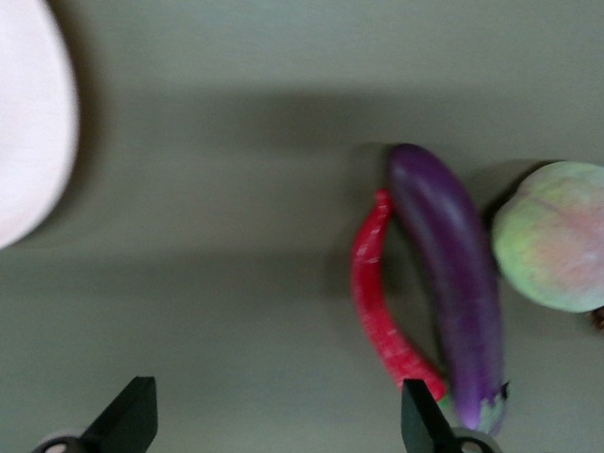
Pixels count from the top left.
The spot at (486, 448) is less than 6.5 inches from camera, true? Yes.
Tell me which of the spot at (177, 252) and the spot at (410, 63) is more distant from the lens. The spot at (177, 252).
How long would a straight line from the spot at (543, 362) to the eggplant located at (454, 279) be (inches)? Roughly 5.3 inches.
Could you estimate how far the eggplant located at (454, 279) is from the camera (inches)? Roughly 9.2 inches.
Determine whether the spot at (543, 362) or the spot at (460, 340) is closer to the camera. The spot at (460, 340).
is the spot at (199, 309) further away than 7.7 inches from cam Yes.
